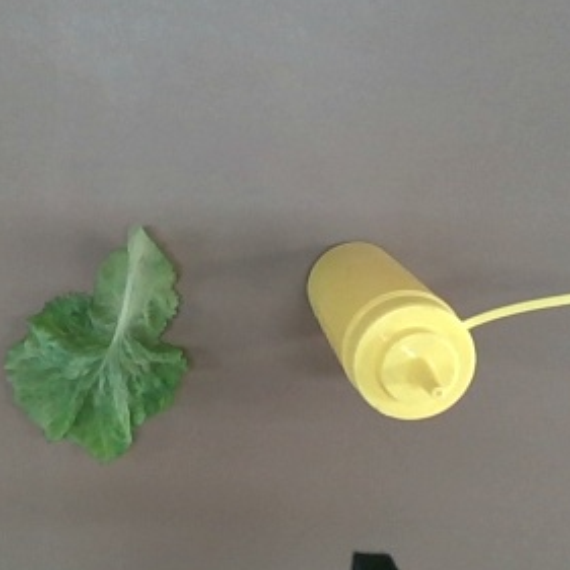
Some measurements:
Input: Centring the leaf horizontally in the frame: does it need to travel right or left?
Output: Right
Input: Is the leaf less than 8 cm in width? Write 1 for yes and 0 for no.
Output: 0
